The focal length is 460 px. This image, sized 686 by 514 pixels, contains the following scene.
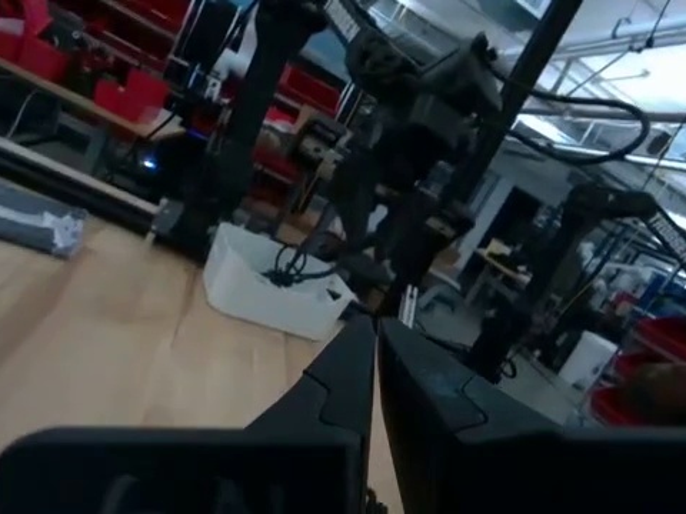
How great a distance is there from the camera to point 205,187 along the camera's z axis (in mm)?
699

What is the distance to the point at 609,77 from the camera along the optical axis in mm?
4539

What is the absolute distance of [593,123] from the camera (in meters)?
5.117

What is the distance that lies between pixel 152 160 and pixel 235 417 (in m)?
3.280

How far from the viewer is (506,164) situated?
4736 mm

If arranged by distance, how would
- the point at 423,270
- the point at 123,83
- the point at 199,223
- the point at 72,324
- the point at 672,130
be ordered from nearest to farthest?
the point at 72,324 → the point at 199,223 → the point at 423,270 → the point at 123,83 → the point at 672,130

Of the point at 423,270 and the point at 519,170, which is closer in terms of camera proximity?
the point at 423,270

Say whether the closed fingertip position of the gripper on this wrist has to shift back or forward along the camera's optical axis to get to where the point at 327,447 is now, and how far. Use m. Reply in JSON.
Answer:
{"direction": "back", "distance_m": 0.076}

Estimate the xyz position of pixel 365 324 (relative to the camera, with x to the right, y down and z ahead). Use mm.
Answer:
(5, 15, 100)

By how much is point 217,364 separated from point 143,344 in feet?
0.254

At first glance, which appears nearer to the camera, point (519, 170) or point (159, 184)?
point (159, 184)

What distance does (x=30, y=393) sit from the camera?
1.069 feet

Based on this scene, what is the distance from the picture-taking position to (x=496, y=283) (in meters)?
4.325

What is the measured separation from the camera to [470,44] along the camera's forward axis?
1.422 feet

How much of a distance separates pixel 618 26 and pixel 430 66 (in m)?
4.543

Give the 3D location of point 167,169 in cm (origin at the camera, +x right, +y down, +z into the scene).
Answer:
(-128.1, -64.2, 336.4)

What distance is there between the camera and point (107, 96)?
1954 mm

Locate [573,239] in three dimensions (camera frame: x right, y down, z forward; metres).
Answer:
(0.386, -0.030, 0.775)

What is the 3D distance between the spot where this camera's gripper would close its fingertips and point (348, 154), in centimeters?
32.6

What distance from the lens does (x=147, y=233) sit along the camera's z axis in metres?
0.699

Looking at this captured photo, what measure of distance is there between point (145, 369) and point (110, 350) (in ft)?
0.116

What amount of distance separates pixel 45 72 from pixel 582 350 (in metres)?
4.583

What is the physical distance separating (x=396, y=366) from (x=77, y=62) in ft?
7.941

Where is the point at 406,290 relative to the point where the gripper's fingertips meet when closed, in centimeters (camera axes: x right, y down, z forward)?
(10.1, 3.8, 69.7)

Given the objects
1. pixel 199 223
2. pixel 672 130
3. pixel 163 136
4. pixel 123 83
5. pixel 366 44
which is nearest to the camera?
pixel 366 44

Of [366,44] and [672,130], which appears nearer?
[366,44]

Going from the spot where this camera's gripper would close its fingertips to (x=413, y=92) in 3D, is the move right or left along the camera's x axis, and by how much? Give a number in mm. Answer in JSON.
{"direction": "right", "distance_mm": 61}
